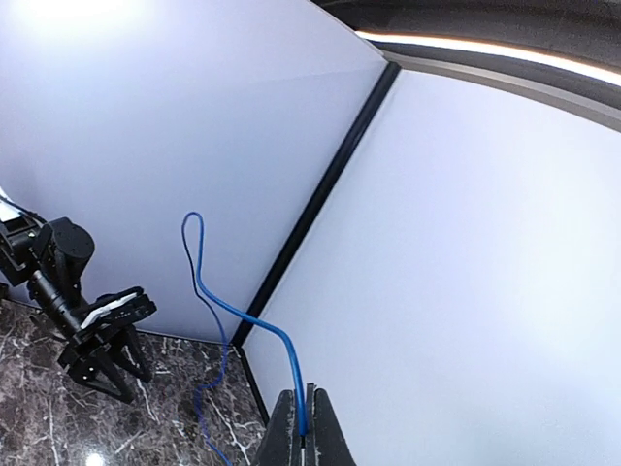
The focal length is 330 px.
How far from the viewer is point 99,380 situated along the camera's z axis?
0.329m

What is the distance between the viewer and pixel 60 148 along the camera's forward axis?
0.554m

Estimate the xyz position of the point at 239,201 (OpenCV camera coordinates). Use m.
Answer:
(-0.152, -0.079, 0.804)

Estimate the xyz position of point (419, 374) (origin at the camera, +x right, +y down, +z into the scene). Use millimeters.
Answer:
(205, 243, 518)

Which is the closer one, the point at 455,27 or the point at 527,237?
the point at 527,237

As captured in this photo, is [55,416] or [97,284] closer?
[55,416]

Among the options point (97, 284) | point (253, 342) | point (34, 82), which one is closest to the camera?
point (34, 82)

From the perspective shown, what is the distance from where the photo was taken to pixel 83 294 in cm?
73.8

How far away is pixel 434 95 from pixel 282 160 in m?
0.388

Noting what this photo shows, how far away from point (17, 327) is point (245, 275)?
0.638 meters

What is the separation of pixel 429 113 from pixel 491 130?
0.553 ft

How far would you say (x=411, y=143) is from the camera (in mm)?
675

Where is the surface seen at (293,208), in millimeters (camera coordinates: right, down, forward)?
(-21, -68, 879)

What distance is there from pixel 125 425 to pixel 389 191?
29.76 inches

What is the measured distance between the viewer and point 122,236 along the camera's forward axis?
71.6cm

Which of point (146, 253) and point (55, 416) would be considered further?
point (146, 253)

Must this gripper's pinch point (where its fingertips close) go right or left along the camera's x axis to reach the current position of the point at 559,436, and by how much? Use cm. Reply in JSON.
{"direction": "right", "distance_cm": 34.9}

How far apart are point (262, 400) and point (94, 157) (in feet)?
2.439

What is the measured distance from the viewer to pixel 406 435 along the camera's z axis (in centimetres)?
49.4

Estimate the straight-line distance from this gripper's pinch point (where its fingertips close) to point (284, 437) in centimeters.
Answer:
2.8

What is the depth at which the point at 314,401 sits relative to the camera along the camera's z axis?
0.269 feet

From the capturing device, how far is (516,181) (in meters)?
0.459

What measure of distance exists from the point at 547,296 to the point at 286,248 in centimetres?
67.2

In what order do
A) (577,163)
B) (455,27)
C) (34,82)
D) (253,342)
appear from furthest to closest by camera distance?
(455,27), (253,342), (34,82), (577,163)

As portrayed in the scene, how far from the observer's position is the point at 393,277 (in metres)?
0.627

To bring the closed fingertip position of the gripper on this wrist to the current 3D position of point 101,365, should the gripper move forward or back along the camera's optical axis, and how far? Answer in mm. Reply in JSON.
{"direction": "forward", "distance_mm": 224}

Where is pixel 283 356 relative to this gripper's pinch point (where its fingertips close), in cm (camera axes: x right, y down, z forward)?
(-4.6, 26.9, 73.7)
